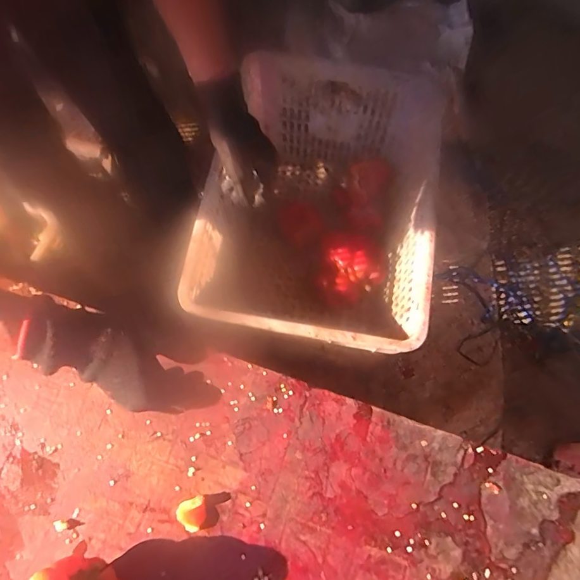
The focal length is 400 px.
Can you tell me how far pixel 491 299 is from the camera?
862 millimetres

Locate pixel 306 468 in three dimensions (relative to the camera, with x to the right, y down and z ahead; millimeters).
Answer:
(18, 195, 442)

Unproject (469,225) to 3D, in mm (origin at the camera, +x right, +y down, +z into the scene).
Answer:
(420, -150, 943)

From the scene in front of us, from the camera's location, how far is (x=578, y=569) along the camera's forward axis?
16.14 inches

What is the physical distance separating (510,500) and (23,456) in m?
0.532

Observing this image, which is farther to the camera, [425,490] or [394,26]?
[394,26]

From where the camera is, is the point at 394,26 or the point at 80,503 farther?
the point at 394,26

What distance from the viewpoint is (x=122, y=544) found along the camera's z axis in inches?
16.28

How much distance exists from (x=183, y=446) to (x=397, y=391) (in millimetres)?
492

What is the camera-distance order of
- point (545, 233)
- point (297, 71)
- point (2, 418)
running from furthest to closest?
point (545, 233) → point (297, 71) → point (2, 418)

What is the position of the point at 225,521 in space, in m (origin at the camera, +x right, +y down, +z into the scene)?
(-0.068, 0.243, 0.423)

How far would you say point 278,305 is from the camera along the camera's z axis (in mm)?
874

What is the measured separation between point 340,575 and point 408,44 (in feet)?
4.234

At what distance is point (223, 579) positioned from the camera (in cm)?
40.7

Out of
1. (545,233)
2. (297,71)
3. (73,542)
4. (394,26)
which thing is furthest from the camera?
(394,26)

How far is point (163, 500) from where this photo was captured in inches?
16.92

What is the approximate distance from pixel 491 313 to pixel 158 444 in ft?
2.316

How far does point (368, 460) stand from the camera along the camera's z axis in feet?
1.458

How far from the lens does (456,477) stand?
43.9cm

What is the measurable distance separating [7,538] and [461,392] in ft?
2.437

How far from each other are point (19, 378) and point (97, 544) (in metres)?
0.207

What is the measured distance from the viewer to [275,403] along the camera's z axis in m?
0.468

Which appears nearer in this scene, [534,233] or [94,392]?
[94,392]
